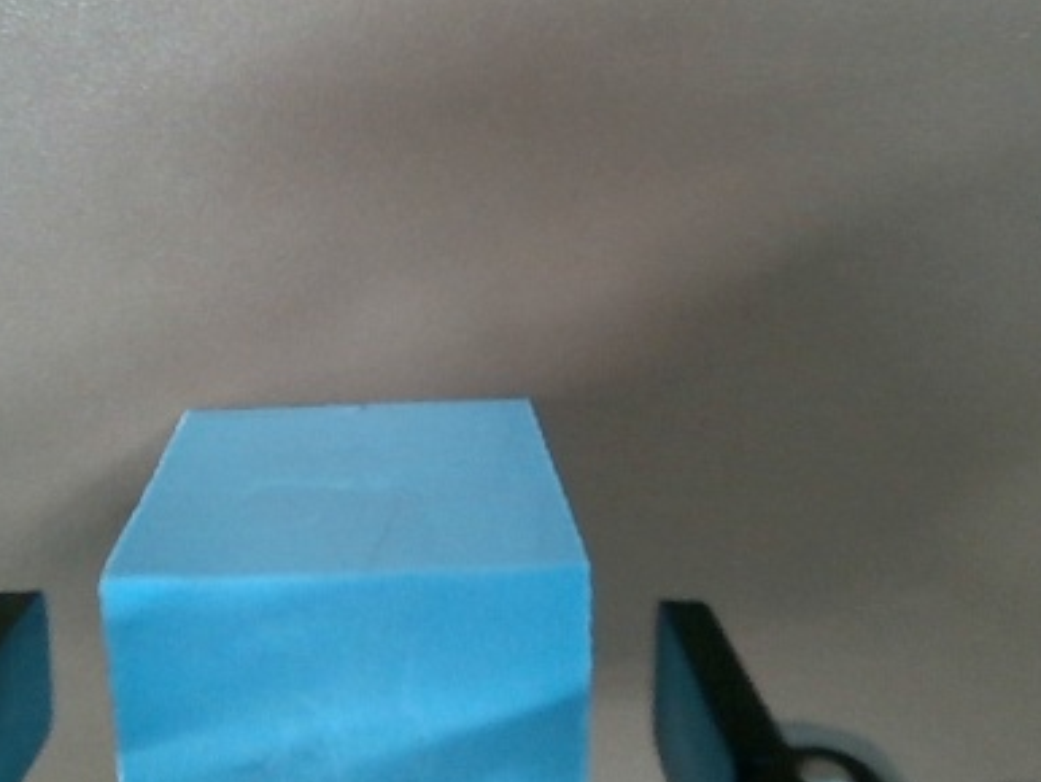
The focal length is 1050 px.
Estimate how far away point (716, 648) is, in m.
0.131
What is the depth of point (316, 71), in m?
0.173
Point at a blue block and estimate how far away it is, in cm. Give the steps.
Location: (349, 589)
Endpoints: (109, 643), (589, 643)
Apparent size = 589 - 109 = 480 px
Physical size ≈ 5.8 cm
Depth = focal length · physical size / apparent size = 1050 · 5.8 / 480 = 12.7 cm
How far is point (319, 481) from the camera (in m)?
0.153
